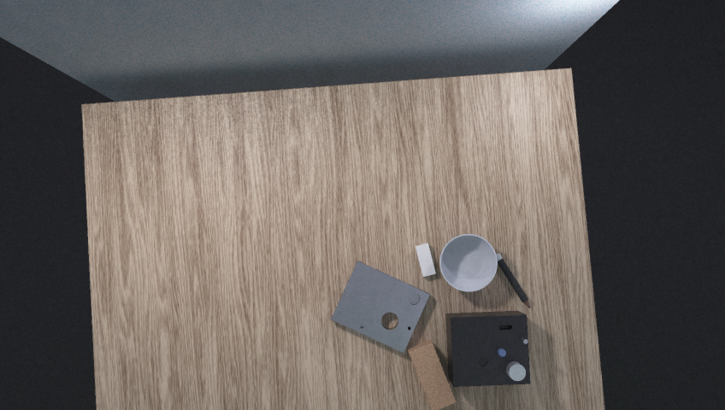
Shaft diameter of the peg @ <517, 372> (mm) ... 31
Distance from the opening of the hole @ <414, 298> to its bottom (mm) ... 14
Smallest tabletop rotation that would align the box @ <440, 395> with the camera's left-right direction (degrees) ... 68
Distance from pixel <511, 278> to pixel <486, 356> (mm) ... 165
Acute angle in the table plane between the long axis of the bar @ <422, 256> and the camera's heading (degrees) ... 16
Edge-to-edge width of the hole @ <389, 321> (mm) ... 34
